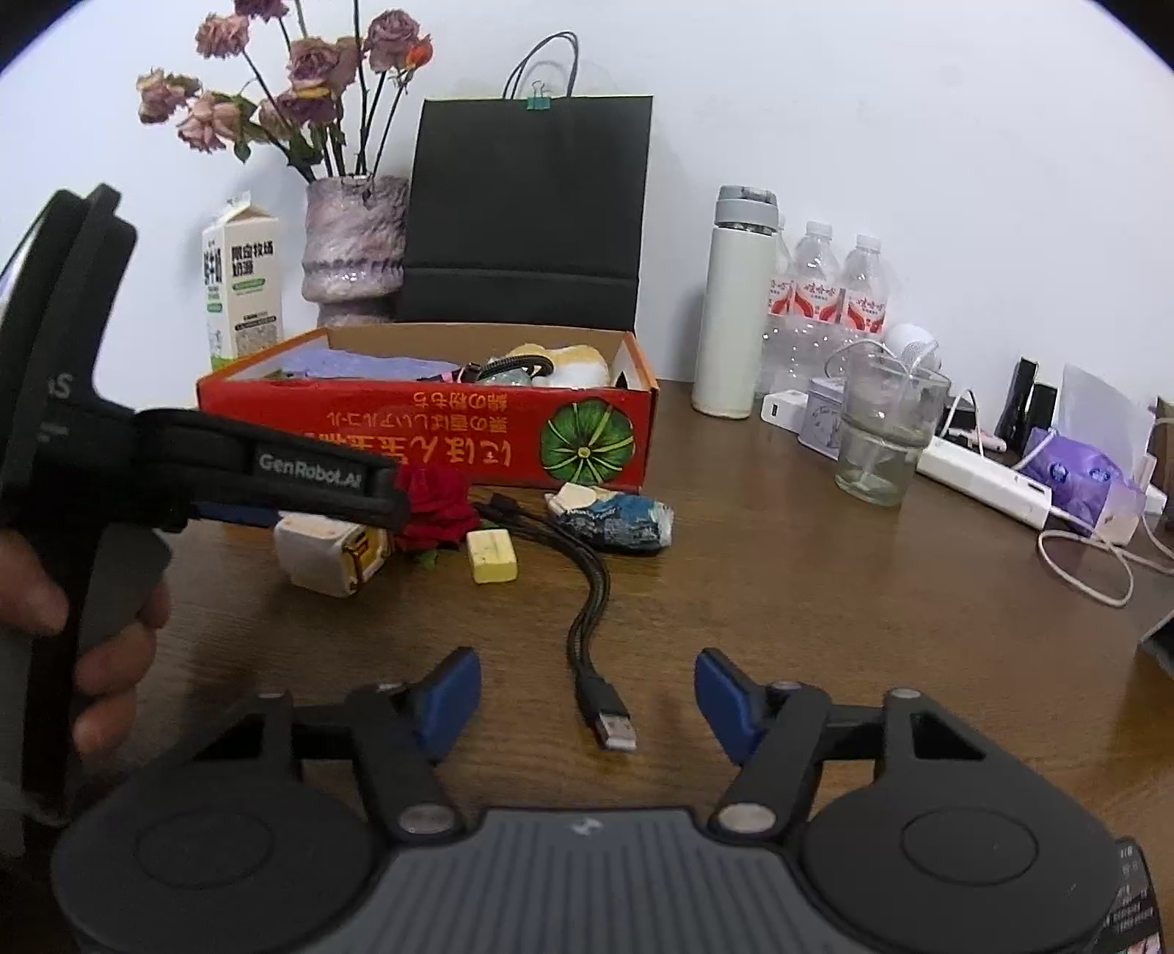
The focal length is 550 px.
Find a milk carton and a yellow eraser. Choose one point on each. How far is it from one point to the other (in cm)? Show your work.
Milk carton: pixel (242, 289), depth ~ 44.8 cm
Yellow eraser: pixel (491, 555), depth ~ 25.9 cm
Difference in the image plane ~ 41.3 cm
Depth difference = 44.8 - 25.9 = 18.9 cm
Straight-line distance = sqrt(difference in the image plane**2 + depth difference**2) = sqrt(41.3**2 + 18.9**2) = 45.4 cm
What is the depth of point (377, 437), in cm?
32.8
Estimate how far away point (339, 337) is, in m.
0.505
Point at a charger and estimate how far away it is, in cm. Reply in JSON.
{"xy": [326, 552], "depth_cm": 22.5}
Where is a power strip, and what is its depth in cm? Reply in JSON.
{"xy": [983, 478], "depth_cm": 40.2}
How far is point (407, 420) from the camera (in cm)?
32.2
